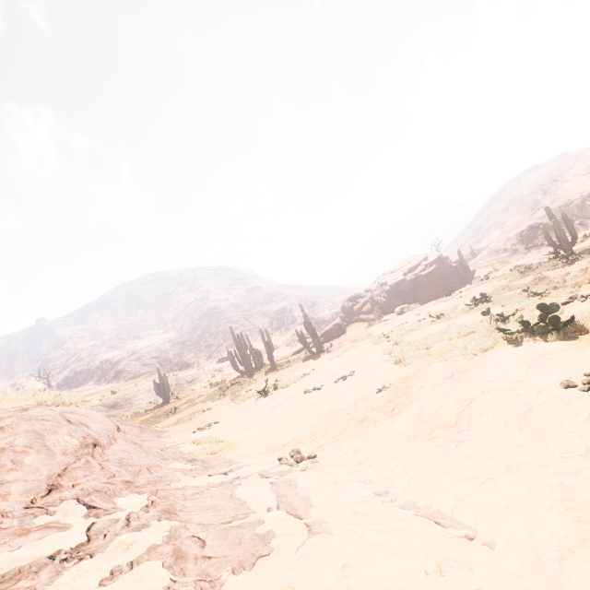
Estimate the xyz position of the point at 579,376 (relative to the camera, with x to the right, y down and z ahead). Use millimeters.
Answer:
(3536, 1014, 3668)

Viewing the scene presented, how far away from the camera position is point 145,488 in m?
2.74

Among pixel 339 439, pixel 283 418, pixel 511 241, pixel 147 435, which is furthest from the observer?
pixel 511 241

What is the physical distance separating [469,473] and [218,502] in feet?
7.09

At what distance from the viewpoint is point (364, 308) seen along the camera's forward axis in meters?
31.5

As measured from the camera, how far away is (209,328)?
225ft

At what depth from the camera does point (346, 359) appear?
1295 centimetres

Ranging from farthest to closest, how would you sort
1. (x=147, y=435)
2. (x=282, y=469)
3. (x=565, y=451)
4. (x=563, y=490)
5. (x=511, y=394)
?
(x=147, y=435) → (x=511, y=394) → (x=282, y=469) → (x=565, y=451) → (x=563, y=490)

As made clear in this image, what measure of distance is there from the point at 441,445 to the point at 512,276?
19068mm

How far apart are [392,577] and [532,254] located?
3855cm

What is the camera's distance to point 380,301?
28984mm

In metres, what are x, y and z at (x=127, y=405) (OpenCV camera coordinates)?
(-19.83, 13.06, 34.97)

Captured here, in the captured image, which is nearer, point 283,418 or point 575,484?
point 575,484

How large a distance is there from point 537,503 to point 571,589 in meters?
0.78

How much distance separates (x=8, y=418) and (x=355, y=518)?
11.5ft

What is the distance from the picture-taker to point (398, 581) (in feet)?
4.61

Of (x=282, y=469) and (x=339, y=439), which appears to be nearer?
(x=282, y=469)

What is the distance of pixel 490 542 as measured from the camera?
5.50ft

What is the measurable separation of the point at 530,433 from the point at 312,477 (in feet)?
7.30

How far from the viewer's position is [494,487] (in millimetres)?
2305

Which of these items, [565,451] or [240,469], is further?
[240,469]

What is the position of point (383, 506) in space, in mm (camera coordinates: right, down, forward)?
(646, 1537, 2143)

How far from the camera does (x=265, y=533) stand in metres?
1.84
